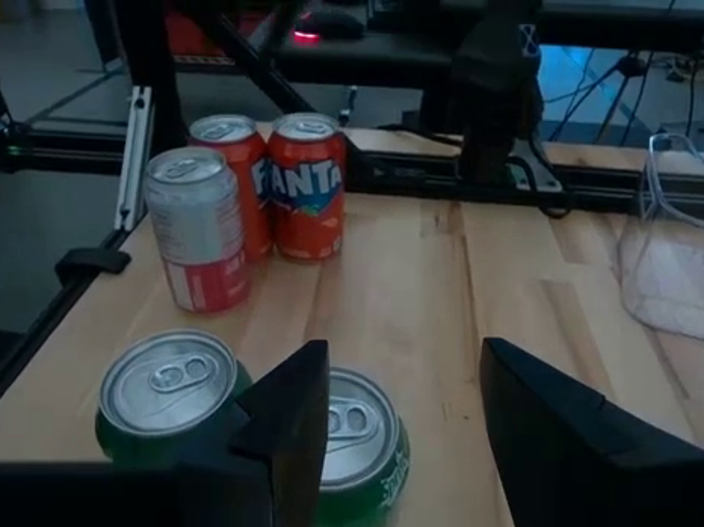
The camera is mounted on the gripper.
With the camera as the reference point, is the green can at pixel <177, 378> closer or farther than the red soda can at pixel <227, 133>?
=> Closer
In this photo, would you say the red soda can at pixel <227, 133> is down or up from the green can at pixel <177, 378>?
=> Up
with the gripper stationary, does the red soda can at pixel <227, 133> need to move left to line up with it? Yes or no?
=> No
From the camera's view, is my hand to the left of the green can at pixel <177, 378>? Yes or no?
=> No
